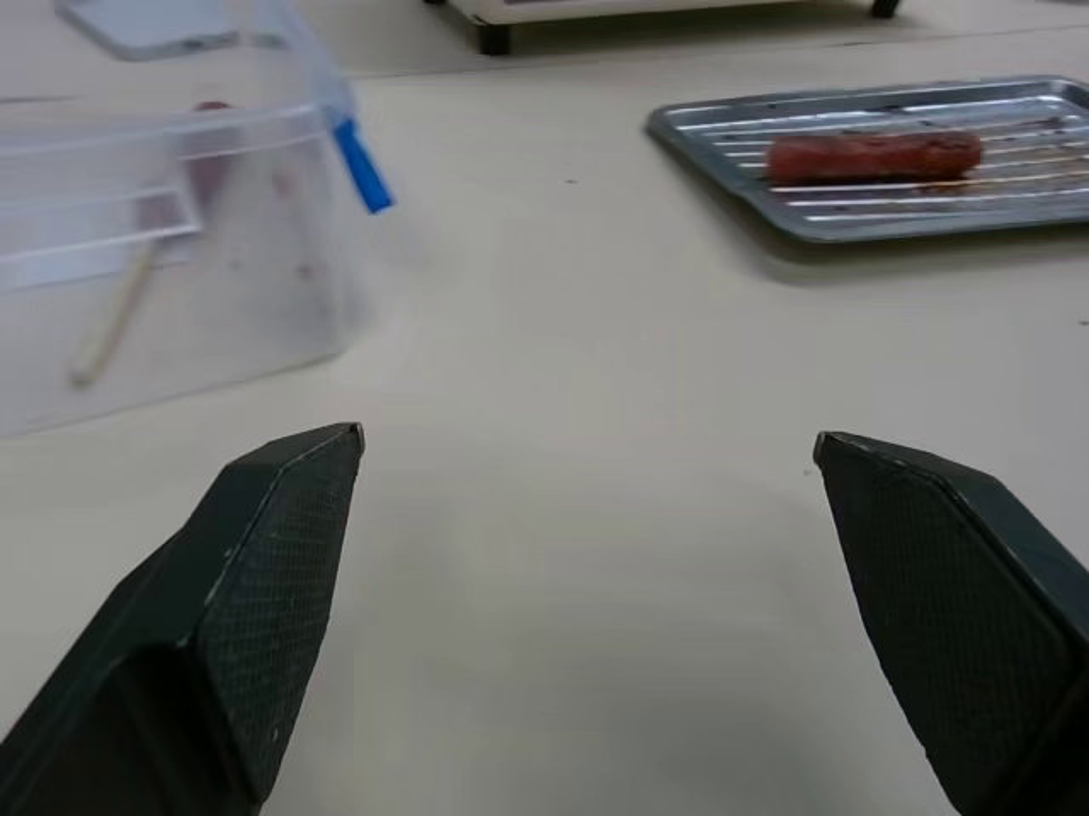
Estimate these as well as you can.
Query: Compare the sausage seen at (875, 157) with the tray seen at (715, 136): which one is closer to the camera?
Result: The sausage
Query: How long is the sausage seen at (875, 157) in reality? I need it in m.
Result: Approx. 0.082 metres
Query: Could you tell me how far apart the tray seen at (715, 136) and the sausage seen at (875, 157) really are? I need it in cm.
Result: Approx. 7.0 centimetres
